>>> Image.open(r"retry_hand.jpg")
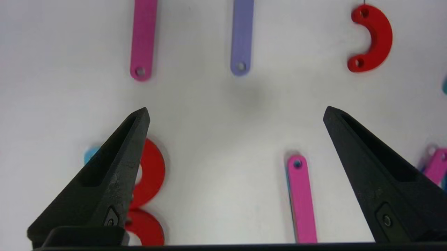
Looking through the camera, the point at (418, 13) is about 0.25 metres away.
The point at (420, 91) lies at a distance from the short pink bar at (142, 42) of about 0.30 metres.
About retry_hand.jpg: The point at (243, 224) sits 0.23 metres from the camera.
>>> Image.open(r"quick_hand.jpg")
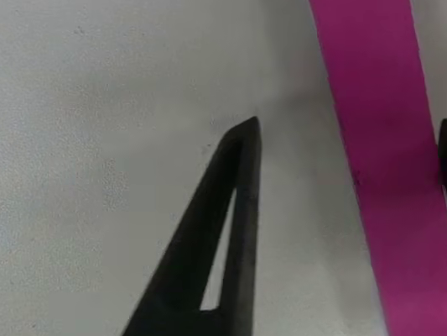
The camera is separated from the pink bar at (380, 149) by 0.11 metres.
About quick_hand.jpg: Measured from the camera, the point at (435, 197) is 0.11 metres away.
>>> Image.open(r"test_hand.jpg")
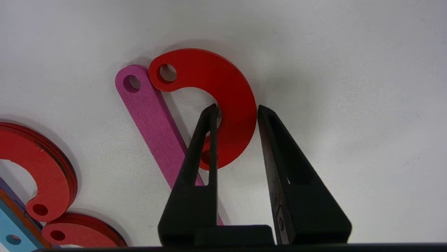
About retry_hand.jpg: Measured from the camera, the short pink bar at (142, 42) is 0.20 metres away.
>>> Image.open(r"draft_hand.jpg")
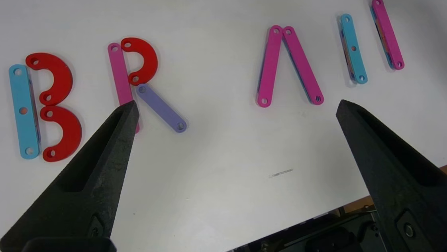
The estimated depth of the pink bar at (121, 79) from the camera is 0.35 metres.
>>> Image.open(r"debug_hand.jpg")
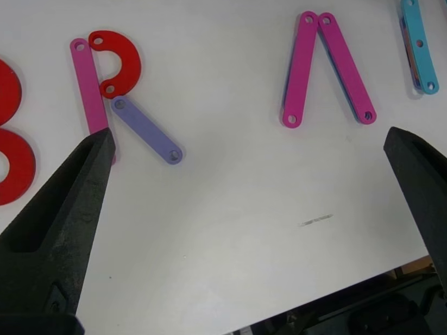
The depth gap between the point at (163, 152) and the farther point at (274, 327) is 0.11 metres.
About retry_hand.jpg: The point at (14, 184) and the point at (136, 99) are 0.13 metres apart.
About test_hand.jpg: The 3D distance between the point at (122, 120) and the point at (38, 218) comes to 0.08 metres.
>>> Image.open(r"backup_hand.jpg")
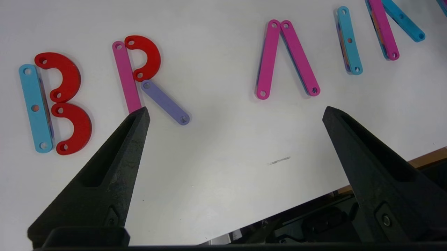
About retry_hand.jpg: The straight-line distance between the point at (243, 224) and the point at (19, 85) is 0.24 metres.
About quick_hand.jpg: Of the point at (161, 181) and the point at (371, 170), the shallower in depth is the point at (371, 170).
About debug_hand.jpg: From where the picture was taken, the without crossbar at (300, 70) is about 0.36 metres away.
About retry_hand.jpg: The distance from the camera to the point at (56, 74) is 0.20 metres.
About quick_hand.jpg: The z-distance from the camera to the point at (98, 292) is 0.14 metres.
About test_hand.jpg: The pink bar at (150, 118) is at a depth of 0.11 metres.
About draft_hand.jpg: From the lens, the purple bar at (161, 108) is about 0.35 metres away.
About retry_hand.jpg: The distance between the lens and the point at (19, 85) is 0.20 metres.
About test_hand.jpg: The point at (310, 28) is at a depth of 0.09 metres.
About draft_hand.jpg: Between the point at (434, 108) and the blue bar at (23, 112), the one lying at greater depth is the point at (434, 108).
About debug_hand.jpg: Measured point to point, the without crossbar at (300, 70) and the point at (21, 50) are 0.28 metres apart.
